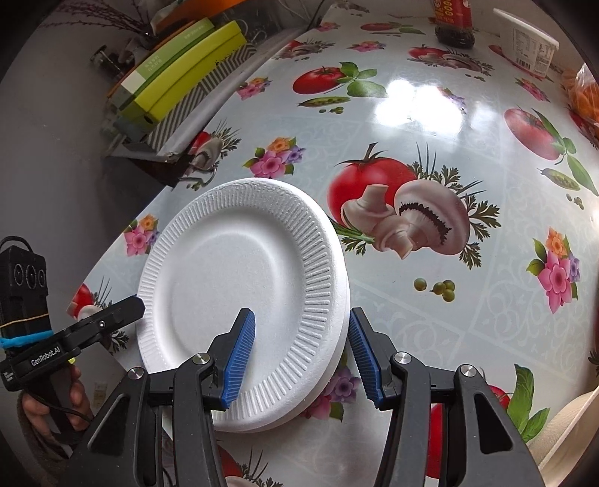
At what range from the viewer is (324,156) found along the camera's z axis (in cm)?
17.3

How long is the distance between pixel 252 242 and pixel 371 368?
10.6 centimetres

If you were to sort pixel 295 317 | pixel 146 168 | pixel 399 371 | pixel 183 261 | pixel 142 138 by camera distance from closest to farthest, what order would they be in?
pixel 399 371, pixel 295 317, pixel 183 261, pixel 142 138, pixel 146 168

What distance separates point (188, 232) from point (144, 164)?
3.004 feet

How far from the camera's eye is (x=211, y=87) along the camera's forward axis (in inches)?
13.45

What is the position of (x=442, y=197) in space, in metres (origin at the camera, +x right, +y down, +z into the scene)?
(0.094, -0.037, 0.127)

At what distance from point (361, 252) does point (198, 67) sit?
1.459ft

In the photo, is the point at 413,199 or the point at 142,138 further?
the point at 142,138

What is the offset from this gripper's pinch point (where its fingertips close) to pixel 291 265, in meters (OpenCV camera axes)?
(-0.005, -0.031, 0.003)

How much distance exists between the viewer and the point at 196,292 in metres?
0.154

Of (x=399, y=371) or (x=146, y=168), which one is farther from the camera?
(x=146, y=168)

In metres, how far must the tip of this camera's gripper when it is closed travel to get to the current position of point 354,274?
0.041

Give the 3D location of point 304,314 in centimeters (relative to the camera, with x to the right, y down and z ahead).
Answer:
(0.3, 3.0, 11.5)

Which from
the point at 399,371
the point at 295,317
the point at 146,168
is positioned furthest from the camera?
the point at 146,168

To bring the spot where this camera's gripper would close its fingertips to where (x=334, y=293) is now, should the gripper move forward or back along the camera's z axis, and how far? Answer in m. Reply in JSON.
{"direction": "back", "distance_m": 0.021}

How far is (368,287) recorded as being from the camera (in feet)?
0.424

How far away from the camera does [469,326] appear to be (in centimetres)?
9.9

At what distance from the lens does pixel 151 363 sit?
5.30 inches

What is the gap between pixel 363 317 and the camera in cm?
10.5

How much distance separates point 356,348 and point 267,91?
1.018 feet

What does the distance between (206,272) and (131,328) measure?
0.470ft

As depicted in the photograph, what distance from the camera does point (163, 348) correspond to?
143 millimetres

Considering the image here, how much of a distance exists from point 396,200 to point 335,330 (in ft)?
0.306

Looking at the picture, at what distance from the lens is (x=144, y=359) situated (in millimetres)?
135

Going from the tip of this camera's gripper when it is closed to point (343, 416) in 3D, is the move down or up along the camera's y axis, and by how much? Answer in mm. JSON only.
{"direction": "down", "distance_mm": 57}

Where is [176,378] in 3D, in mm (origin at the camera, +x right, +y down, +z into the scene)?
(-43, 44, 64)
